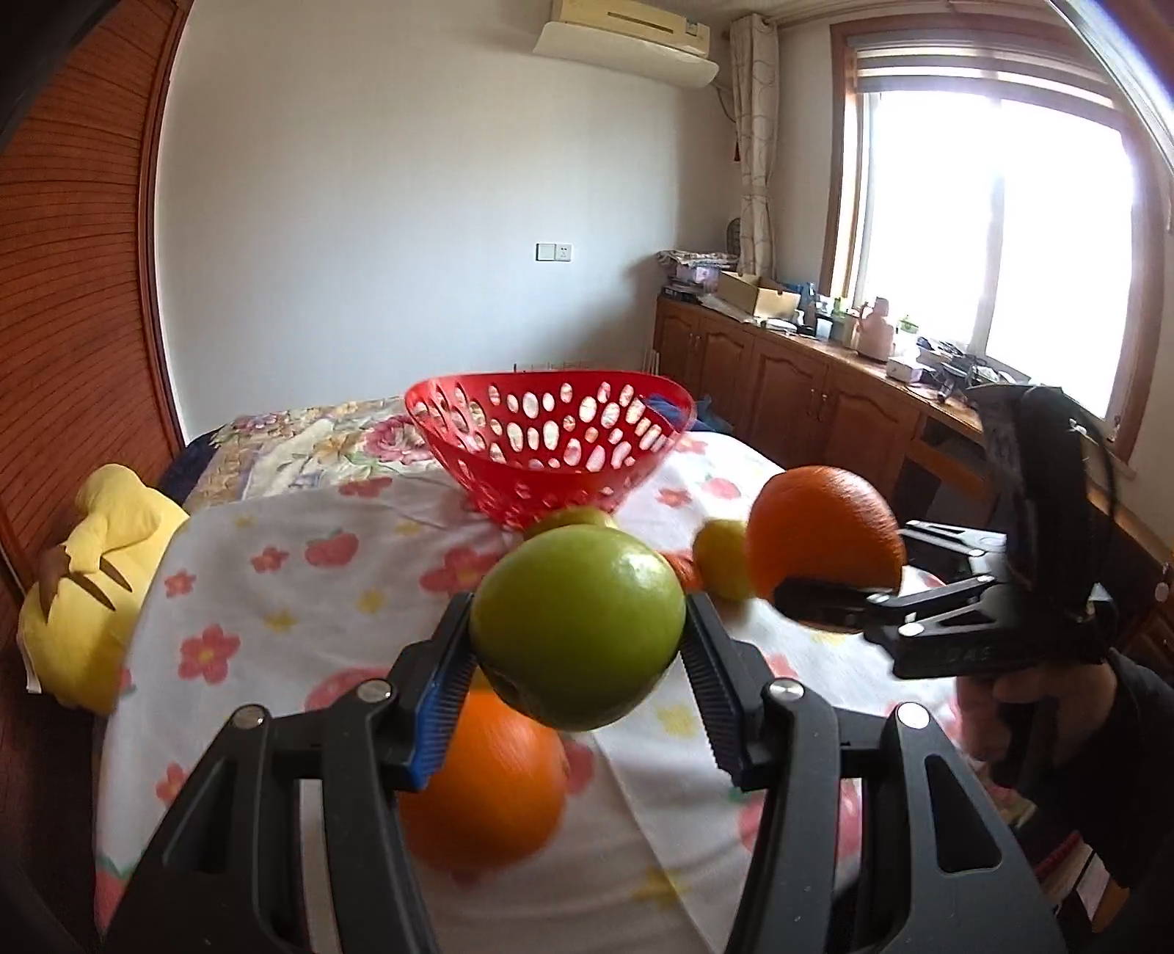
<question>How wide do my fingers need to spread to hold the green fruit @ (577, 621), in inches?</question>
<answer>1.8 in</answer>
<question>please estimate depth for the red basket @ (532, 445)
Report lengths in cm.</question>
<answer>48.4 cm</answer>
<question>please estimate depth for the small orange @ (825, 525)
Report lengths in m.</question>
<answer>0.173 m</answer>
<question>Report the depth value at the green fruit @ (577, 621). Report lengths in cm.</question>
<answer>8.8 cm</answer>
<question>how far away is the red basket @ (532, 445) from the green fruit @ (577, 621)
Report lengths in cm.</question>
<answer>40.5 cm</answer>
